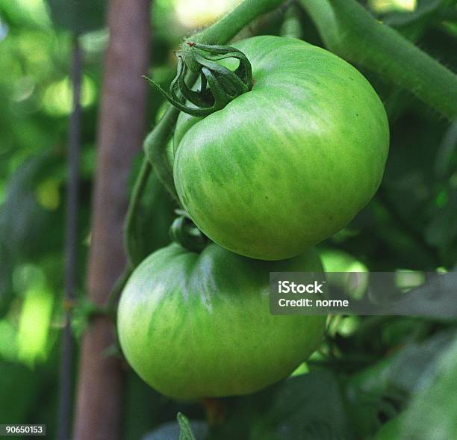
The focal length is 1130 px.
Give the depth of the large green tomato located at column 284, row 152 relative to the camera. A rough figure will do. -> 39 cm
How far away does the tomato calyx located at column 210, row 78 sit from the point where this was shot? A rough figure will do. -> 41 cm
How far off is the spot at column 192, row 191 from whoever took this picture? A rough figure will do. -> 41 cm
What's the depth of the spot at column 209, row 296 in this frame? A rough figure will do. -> 45 cm
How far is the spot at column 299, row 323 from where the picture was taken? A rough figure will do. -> 46 cm
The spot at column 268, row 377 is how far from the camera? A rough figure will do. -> 46 cm
